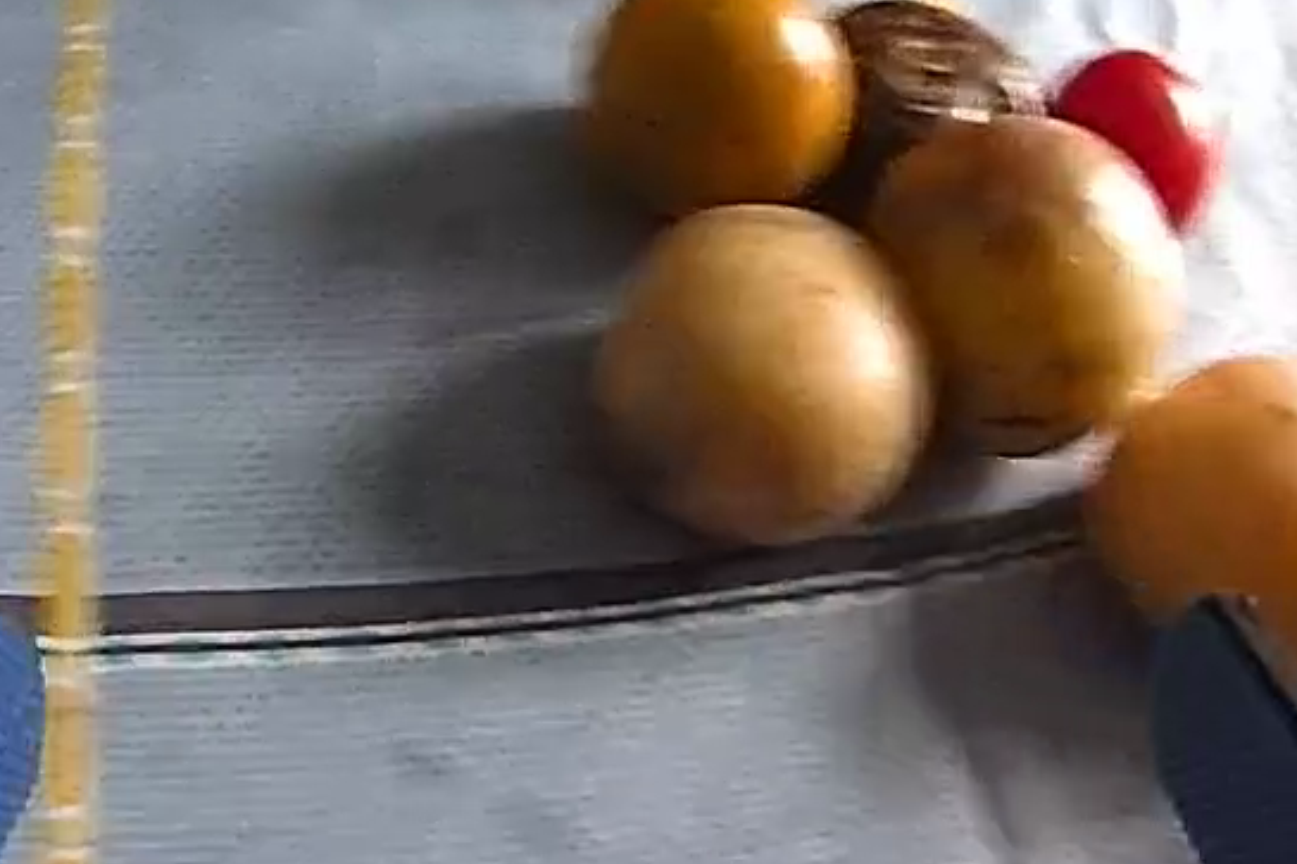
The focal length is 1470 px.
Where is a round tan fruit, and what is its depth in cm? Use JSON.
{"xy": [755, 374], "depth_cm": 16.8}
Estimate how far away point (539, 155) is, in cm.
22.1
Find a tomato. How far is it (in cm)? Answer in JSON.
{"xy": [1124, 96], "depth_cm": 22.3}
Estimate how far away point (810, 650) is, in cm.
17.2
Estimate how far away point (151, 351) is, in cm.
18.3
